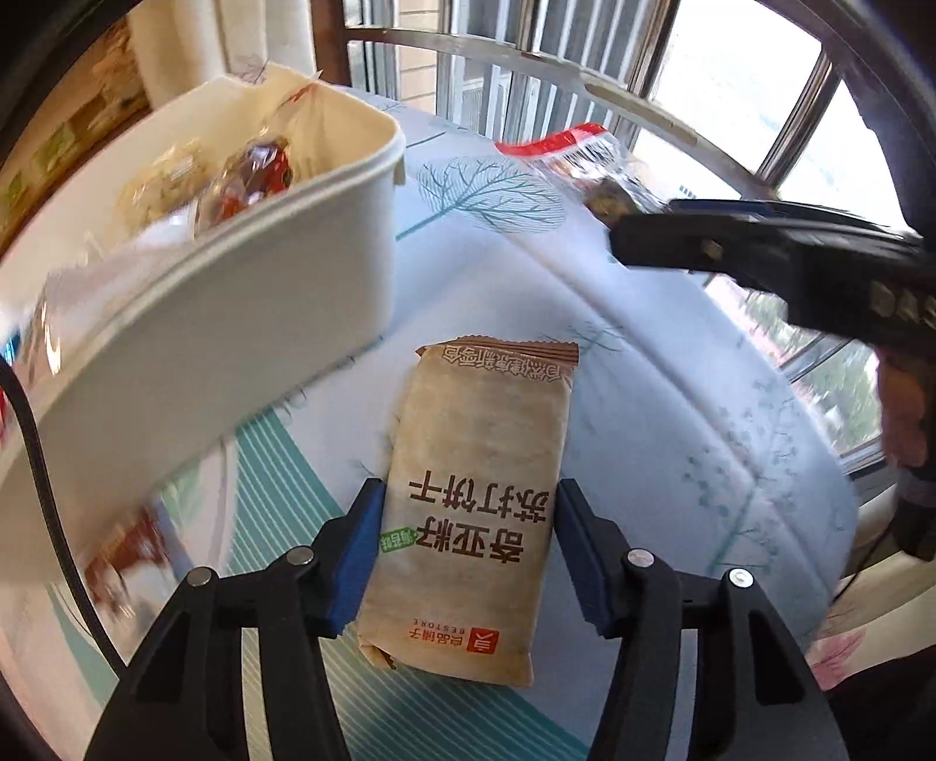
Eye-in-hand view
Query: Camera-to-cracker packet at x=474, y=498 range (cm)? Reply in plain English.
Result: Relative to the camera, the cracker packet at x=474, y=498 sits at a depth of 10.7 centimetres.
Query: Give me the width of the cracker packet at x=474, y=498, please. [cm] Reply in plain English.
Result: The real width of the cracker packet at x=474, y=498 is roughly 5.3 centimetres.
